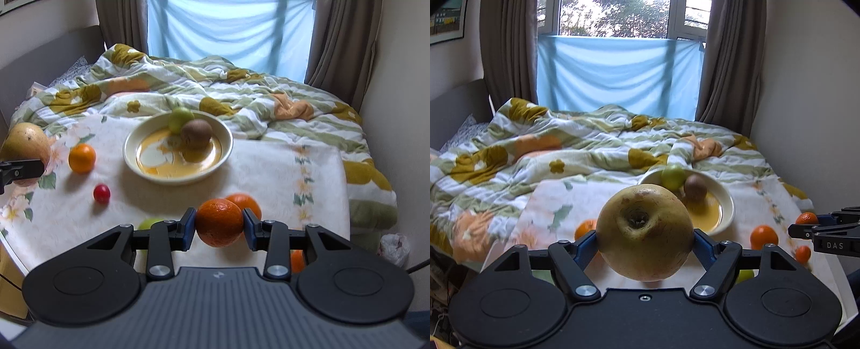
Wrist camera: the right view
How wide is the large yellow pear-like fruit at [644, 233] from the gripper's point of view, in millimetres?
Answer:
62
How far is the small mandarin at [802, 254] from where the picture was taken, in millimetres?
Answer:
288
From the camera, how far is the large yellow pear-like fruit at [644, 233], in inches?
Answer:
4.4
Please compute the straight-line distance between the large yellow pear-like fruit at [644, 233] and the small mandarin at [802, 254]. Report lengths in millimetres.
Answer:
372
